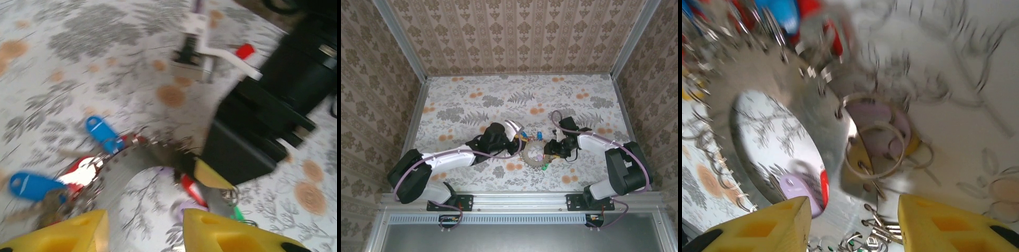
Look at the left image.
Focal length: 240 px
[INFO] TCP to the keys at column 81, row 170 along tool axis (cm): 12.0
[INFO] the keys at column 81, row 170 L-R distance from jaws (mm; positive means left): 60
